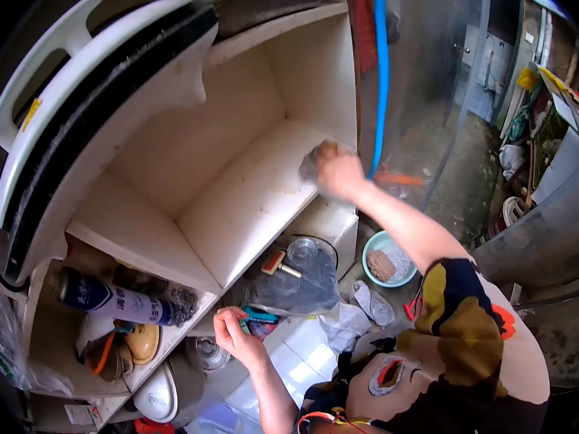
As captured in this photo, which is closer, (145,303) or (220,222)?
(145,303)

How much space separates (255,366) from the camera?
315mm

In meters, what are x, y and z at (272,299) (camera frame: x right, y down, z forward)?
(-0.056, 0.266, 0.681)

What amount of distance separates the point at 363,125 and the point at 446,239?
0.486 metres

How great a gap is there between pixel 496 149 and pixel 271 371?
2506 millimetres

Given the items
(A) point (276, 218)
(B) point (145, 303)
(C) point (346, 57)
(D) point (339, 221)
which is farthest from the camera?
(D) point (339, 221)

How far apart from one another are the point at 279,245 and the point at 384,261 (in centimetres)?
78.7

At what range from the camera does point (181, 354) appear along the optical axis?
62.3 centimetres

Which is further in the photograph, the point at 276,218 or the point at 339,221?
the point at 339,221

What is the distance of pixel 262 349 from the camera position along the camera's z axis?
13.28 inches

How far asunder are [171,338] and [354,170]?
1.832ft

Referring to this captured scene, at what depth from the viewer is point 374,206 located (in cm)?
38.1

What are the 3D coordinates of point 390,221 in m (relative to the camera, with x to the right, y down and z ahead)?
(0.175, 0.006, 0.358)

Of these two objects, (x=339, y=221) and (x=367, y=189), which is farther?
(x=339, y=221)

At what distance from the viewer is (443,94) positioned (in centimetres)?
145.4

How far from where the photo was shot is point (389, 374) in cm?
19.9

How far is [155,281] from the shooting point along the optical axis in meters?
0.454

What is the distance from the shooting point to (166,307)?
16.28 inches

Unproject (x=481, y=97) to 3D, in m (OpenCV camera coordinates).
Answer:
(2.448, -1.593, 1.731)

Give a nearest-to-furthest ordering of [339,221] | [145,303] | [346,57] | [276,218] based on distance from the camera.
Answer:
[346,57]
[145,303]
[276,218]
[339,221]

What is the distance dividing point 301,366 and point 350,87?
2999mm

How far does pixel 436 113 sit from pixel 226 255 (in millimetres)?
2120

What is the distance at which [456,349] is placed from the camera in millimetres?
146
